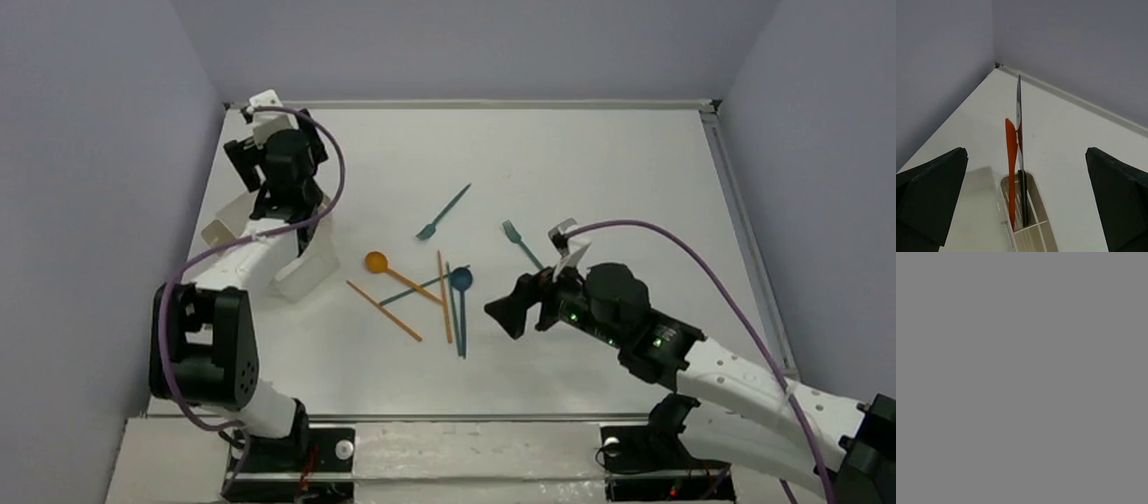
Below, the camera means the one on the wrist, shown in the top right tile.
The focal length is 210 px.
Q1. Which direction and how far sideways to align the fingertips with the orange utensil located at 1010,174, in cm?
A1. The left/right gap between the gripper fingers and the orange utensil located at 1010,174 measures 2 centimetres to the left.

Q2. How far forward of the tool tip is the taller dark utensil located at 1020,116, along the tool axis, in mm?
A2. The approach depth from the fingertips to the taller dark utensil located at 1020,116 is about 52 millimetres.

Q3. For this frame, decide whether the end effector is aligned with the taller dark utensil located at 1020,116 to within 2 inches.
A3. yes

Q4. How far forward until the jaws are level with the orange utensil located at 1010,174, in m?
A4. Looking down the gripper's axis, the fingertips are behind the orange utensil located at 1010,174 by 0.03 metres.

